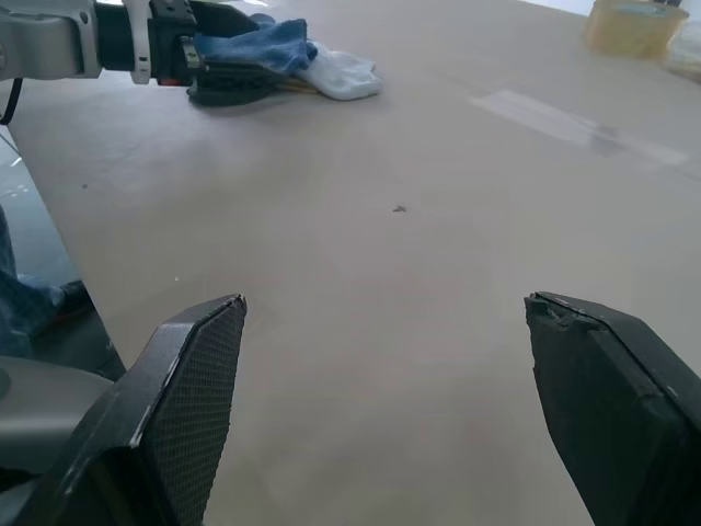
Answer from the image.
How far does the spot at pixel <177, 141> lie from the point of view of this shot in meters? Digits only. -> 0.343
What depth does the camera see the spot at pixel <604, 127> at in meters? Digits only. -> 0.367
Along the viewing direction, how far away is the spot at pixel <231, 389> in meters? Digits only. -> 0.093
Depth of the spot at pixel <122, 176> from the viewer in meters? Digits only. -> 0.305
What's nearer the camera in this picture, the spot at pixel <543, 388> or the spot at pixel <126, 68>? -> spot at pixel <543, 388>
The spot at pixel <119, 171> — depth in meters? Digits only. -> 0.311
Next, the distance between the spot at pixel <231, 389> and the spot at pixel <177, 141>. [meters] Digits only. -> 0.300
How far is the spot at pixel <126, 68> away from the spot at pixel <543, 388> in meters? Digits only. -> 0.382
